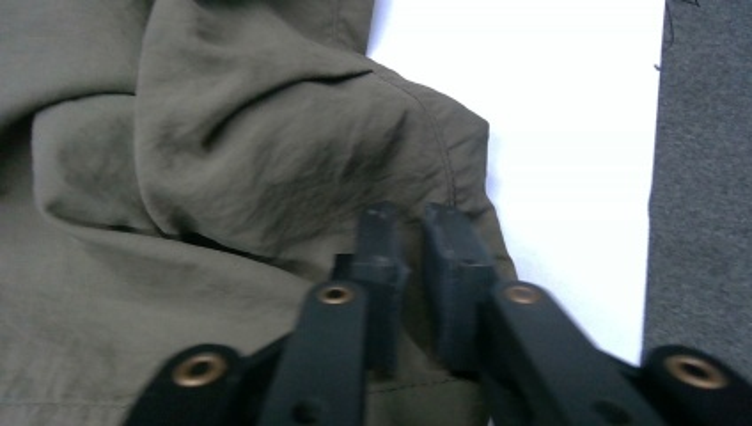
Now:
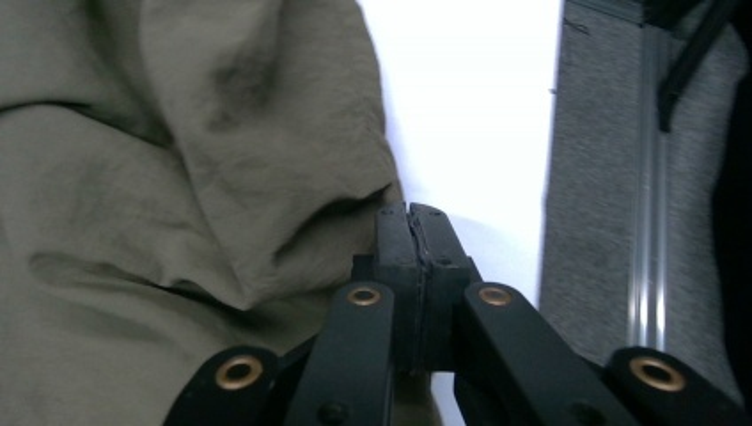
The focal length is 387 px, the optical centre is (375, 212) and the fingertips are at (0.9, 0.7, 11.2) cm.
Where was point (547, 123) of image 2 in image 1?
[652, 107]
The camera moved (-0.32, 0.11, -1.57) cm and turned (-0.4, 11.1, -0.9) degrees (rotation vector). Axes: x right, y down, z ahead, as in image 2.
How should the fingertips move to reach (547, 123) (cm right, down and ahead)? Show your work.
Match in image 1: (652, 107)
Lens distortion: small
With the camera's turn undone = (652, 107) rotated by (0.4, -11.1, 0.9) degrees = (553, 119)
Shift in x = 553 - 547 = 6 px, too small to triangulate
Depth ~ 16.2 cm
Right of the camera = (x - centre x) * depth / focal length = (547 - 375) * 16.2 / 387 = 7.2 cm
Down from the camera = (y - centre y) * depth / focal length = (123 - 212) * 16.2 / 387 = -3.7 cm
From the fingertips = (right, down, depth) - fingertips = (7.2, -3.7, 16.2) - (0.9, 0.7, 11.2) = (6.3, -4.4, 5.0) cm
Between the fingers? no
